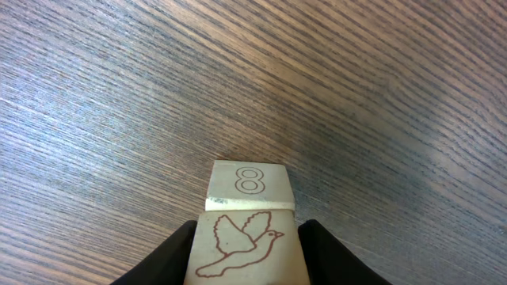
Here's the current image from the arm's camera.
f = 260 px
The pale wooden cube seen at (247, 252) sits 25 mm from the gripper's fingertips.
